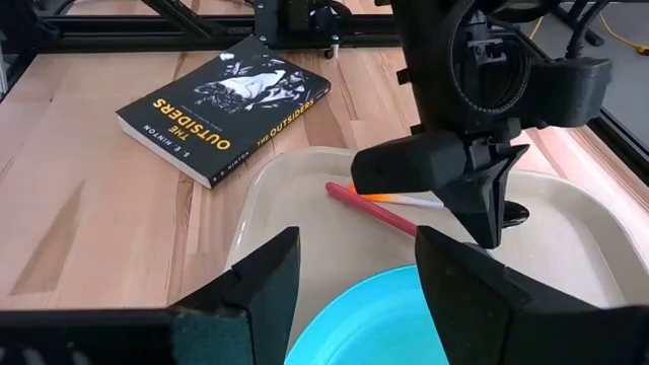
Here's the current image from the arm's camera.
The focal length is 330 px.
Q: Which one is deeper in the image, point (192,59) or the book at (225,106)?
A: My answer is point (192,59).
